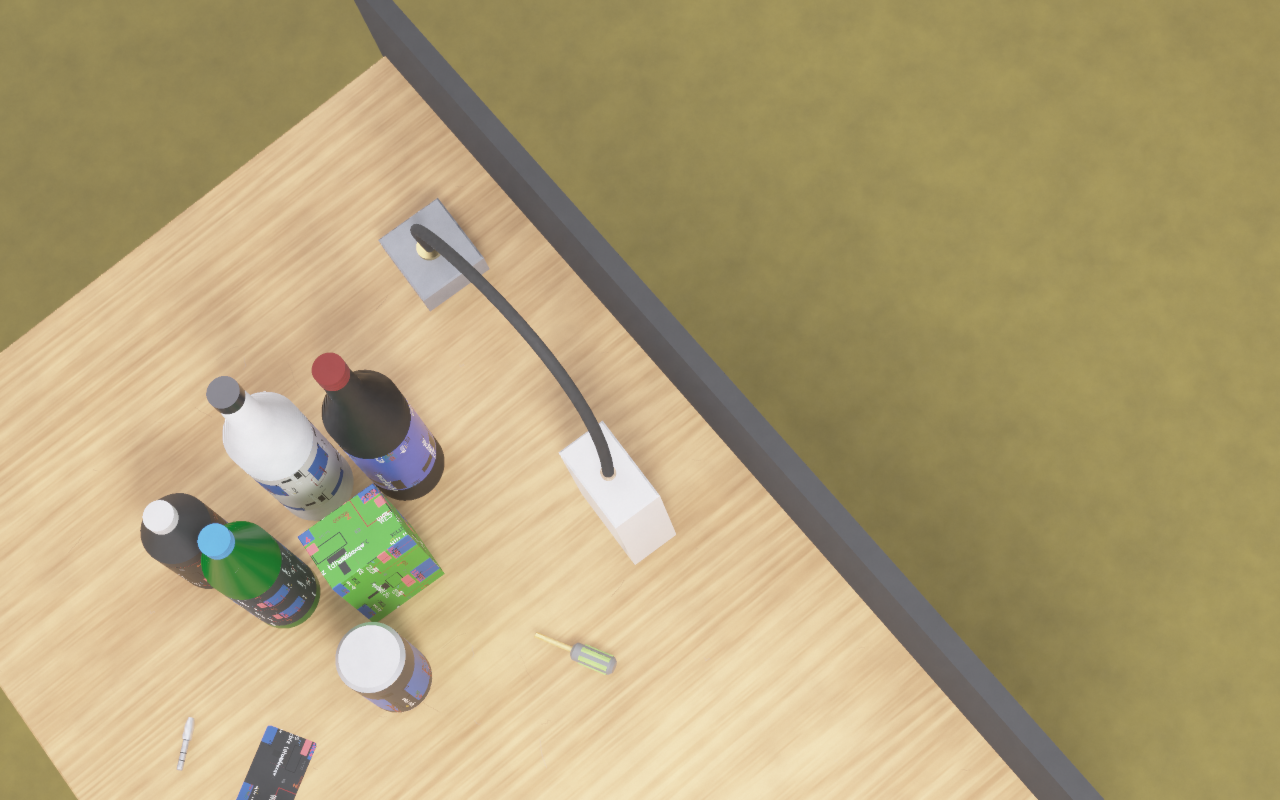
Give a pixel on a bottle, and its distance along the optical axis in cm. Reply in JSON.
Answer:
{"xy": [378, 429], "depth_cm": 183.0}

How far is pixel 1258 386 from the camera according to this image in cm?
276.8

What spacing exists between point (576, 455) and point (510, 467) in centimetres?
17.8

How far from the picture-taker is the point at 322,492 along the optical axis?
195.8cm

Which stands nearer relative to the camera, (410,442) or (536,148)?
(410,442)

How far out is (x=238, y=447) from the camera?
1.827 metres

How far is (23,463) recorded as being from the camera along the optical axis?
81.86 inches

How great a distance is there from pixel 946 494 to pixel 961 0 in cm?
76.4

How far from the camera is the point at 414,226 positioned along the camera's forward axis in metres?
1.841

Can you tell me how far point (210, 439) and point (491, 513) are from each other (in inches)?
12.11

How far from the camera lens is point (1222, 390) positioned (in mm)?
2772

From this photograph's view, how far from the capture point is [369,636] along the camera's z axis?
72.89 inches

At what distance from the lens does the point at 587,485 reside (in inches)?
72.52

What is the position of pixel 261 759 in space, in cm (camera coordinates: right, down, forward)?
(-36.7, 34.9, 195.2)

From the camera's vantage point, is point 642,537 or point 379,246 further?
point 379,246

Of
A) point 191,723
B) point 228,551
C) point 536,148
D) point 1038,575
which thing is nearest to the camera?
point 228,551

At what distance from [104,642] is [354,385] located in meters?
0.447

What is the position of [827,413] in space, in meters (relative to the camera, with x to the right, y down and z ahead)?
(0.264, 0.019, 2.830)
